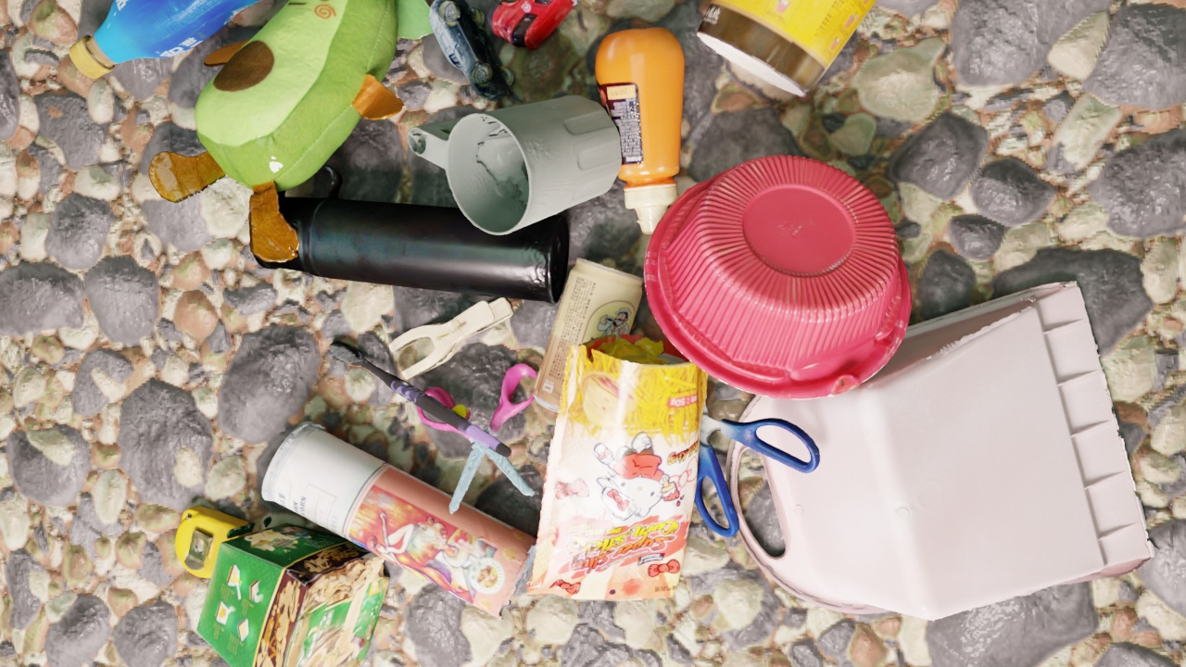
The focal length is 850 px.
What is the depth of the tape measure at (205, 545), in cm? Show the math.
Edges: (229, 514), (187, 571)
Real span across the view ≈ 6.1 cm
Span in pixels = √((229 − 187)² + (571 − 514)²) = 71 px
Distance = focal length × real span / span in pixels = 850 × 6.1 / 71 = 73.0 cm
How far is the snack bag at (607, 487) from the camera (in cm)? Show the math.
Edges: (639, 363), (602, 600)
Real span across the view ≈ 17.8 cm
Span in pixels = √((639 − 602)² + (600 − 363)²) = 240 px
Distance = focal length × real span / span in pixels = 850 × 17.8 / 240 = 63.0 cm
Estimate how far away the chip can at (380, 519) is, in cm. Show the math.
Edges: (273, 455), (518, 581)
Real span across the view ≈ 22.1 cm
Span in pixels = √((518 − 273)² + (581 − 455)²) = 276 px
Distance = focal length × real span / span in pixels = 850 × 22.1 / 276 = 68.1 cm
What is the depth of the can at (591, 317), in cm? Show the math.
Edges: (600, 264), (553, 412)
Real span across the view ≈ 12.0 cm
Span in pixels = √((600 − 553)² + (412 − 264)²) = 155 px
Distance = focal length × real span / span in pixels = 850 × 12.0 / 155 = 65.8 cm
